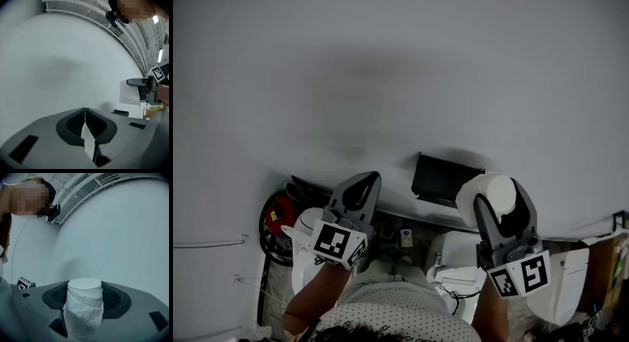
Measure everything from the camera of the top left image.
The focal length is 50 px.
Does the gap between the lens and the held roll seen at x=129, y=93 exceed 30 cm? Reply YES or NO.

NO

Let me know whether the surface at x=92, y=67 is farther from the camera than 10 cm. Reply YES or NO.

YES

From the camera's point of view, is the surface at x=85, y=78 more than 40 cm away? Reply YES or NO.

NO

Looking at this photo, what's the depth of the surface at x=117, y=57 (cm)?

43.0 cm

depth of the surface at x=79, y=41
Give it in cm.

26.6 cm

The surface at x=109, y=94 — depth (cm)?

26.8 cm

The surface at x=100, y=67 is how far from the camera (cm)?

28.1 cm

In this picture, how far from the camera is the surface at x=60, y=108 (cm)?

15.9 cm

